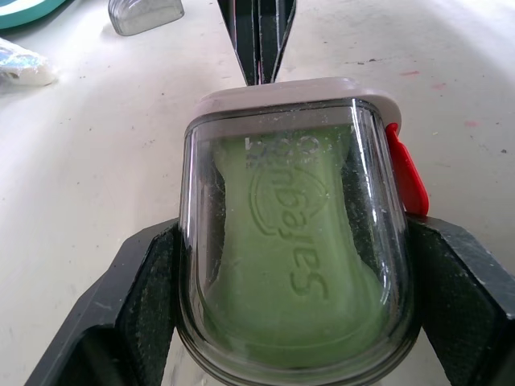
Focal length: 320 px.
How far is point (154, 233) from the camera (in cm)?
8.2
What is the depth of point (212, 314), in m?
0.075
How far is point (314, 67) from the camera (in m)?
0.216
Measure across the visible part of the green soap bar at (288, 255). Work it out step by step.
Real size ≈ 5.8 cm
Opposite edges: (277, 136), (300, 366)
Size in the image = √((300 - 277)² + (366 - 136)²) = 231 px
